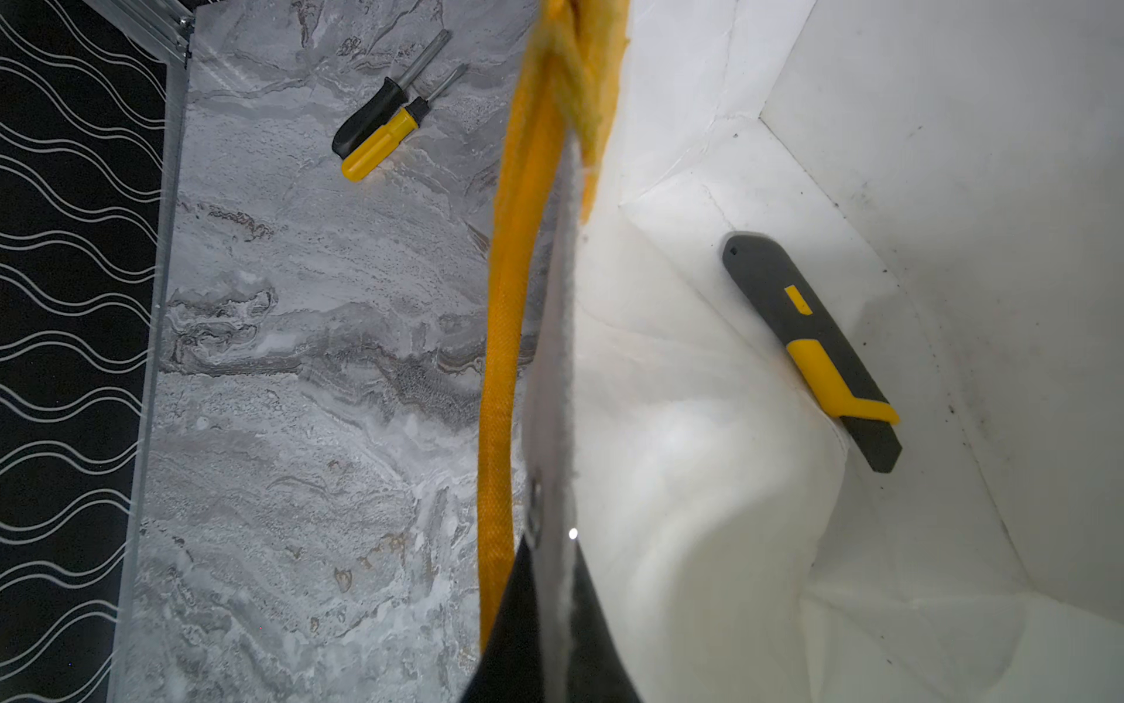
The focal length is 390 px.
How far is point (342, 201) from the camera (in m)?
0.343
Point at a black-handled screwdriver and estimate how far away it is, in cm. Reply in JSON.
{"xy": [372, 115], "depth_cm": 33.4}
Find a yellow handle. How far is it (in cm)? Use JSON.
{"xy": [369, 154], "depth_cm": 33.2}
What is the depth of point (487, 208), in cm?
32.2
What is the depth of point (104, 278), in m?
0.354
